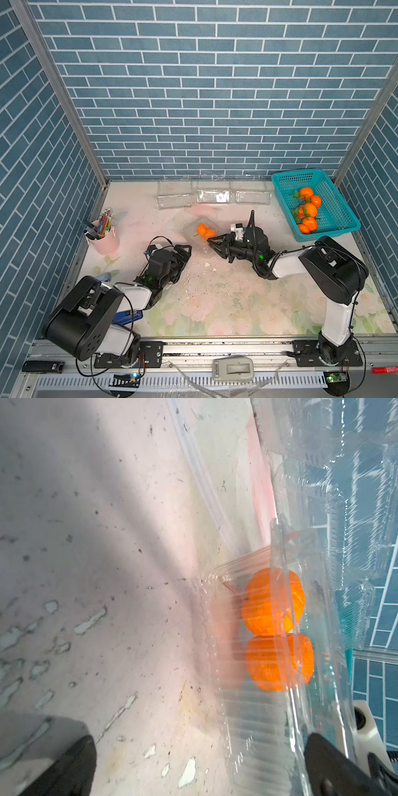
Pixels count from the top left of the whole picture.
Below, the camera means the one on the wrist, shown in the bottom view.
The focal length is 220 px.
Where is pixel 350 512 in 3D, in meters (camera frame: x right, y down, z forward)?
(0.310, -0.159, 0.460)

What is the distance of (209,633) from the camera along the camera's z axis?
0.560ft

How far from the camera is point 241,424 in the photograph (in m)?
0.206

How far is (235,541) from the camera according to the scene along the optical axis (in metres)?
0.207

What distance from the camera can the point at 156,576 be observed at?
124 millimetres

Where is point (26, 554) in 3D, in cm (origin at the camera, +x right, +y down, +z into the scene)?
(-5.7, -1.3, 7.4)

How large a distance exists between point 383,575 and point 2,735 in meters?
0.698

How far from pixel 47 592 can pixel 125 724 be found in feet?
0.227

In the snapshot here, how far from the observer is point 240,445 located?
20.7 cm

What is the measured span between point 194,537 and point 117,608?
0.244 feet

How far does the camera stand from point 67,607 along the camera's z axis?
0.085 m

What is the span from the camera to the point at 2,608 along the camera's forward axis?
6.9cm

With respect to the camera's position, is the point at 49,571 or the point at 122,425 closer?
the point at 49,571

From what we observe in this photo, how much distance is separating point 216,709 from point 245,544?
0.148 m

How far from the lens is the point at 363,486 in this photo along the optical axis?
41.9 cm

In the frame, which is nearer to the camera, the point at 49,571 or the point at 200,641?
the point at 49,571

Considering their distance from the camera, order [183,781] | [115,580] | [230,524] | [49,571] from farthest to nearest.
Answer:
[230,524], [183,781], [115,580], [49,571]
